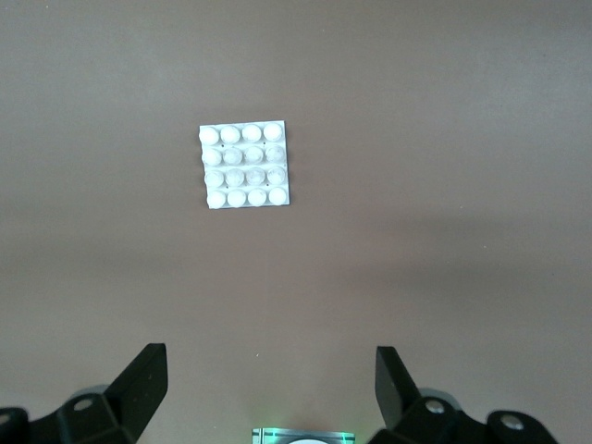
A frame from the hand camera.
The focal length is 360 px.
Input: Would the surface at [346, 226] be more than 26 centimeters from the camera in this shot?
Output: yes
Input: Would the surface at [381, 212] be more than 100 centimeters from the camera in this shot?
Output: no
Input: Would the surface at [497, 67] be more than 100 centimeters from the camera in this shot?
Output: no
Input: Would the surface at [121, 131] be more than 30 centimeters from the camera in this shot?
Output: yes
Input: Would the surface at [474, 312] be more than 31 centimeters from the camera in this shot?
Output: yes
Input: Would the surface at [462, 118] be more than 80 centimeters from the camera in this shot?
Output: no
